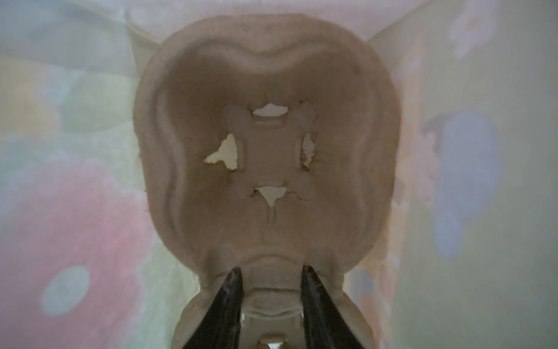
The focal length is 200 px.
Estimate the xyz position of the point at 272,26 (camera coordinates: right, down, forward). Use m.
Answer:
(0.001, -0.049, 0.073)

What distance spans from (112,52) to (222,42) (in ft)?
0.339

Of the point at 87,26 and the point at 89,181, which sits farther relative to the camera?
the point at 89,181

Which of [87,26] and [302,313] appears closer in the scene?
[302,313]

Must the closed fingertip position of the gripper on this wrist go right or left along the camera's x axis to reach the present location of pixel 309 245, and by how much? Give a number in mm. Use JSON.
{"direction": "right", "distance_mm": 19}

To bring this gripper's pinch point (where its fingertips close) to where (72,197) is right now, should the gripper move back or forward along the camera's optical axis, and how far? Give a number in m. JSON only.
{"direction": "forward", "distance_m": 0.064}

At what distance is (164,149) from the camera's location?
0.082 metres

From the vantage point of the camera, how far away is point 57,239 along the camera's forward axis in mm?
171

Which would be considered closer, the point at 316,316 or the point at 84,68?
the point at 316,316

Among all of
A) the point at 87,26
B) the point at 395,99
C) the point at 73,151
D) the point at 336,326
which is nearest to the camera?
the point at 336,326

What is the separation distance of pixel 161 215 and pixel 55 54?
13.7 centimetres

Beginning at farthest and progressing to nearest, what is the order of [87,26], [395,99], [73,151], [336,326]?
[73,151]
[87,26]
[395,99]
[336,326]

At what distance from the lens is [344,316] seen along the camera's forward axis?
0.263 ft

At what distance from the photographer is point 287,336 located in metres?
0.092

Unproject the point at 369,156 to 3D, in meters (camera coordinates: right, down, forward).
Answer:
(0.043, -0.003, 0.086)

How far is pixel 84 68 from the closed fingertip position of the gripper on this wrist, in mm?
170

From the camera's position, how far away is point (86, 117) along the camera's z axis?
0.140 meters

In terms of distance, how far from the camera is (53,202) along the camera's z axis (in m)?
0.161

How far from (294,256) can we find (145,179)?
0.073 meters

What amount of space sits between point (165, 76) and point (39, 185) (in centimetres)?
17.3

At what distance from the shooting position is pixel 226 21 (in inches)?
2.85

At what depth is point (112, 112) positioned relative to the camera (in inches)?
5.43

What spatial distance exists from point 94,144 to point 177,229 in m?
0.114

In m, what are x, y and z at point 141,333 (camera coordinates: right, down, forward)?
(-0.133, 0.163, 0.202)

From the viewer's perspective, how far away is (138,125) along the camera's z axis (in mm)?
78

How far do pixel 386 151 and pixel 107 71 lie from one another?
175 millimetres

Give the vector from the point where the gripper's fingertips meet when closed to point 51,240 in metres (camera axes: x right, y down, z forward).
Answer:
(-0.192, 0.012, 0.077)
